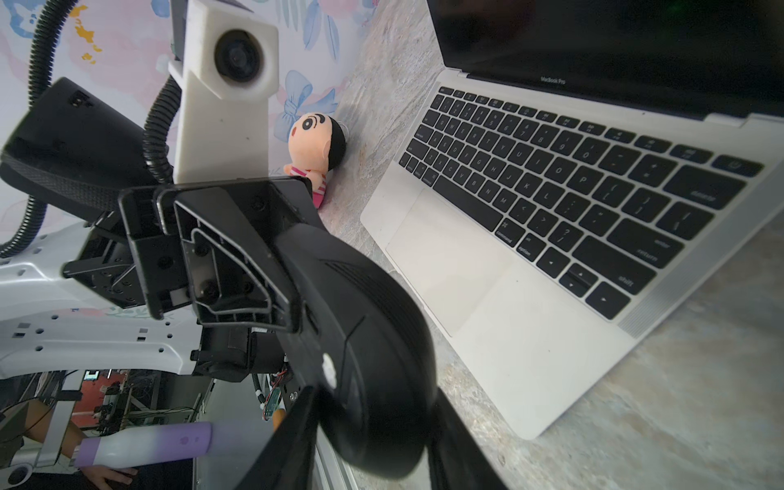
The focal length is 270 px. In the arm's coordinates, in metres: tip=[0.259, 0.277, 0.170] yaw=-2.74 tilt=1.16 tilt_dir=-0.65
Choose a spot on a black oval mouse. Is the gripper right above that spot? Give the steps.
Black oval mouse: pixel (373, 339)
Where the gripper would land: (376, 401)
Error right in the image ≈ 0.022 m
Error up in the image ≈ 0.016 m
Image right, in the arm's axes = (cos(yaw), sin(yaw)) = (cos(-2.74), sin(-2.74)) = (-0.920, -0.391)
Image up, in the arm's axes = (-sin(yaw), cos(yaw)) = (0.391, -0.920)
Move = error right × image right + error up × image up = 0.022 × (-0.920, -0.391) + 0.016 × (0.391, -0.920) = (-0.014, -0.023) m
Target = tip + move = (0.259, 0.277) + (-0.014, -0.023) = (0.245, 0.254) m
Distance to move = √((-0.014)² + (-0.023)²) = 0.027 m
Lined up (within 0.02 m)? 0.027 ≥ 0.02, so no
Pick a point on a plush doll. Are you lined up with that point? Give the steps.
Plush doll: pixel (315, 146)
Where the gripper would land: (376, 401)
Error right in the image ≈ -0.255 m
Error up in the image ≈ 0.356 m
Image right, in the arm's axes = (cos(yaw), sin(yaw)) = (cos(-2.74), sin(-2.74)) = (-0.920, -0.391)
Image up, in the arm's axes = (-sin(yaw), cos(yaw)) = (0.391, -0.920)
Move = error right × image right + error up × image up = -0.255 × (-0.920, -0.391) + 0.356 × (0.391, -0.920) = (0.374, -0.228) m
Target = tip + move = (0.259, 0.277) + (0.374, -0.228) = (0.633, 0.049) m
Distance to move = √(0.374² + (-0.228)²) = 0.438 m
Lined up (within 0.02 m)? 0.438 ≥ 0.02, so no
